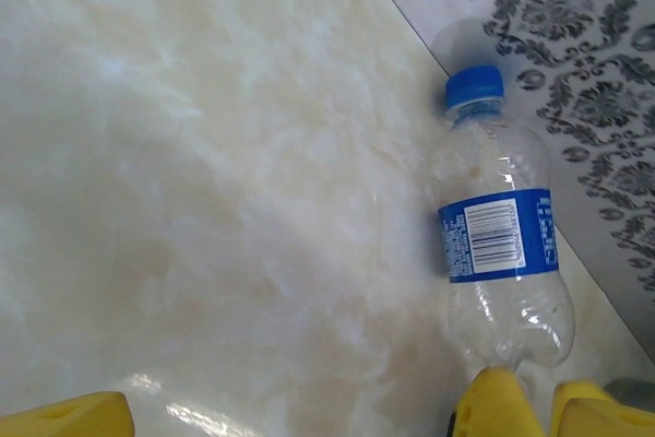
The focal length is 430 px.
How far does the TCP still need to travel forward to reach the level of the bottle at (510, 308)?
About 120mm.

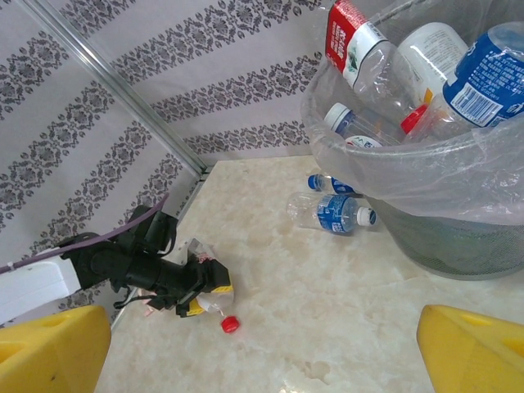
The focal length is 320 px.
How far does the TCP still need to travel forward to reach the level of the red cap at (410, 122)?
About 248mm.

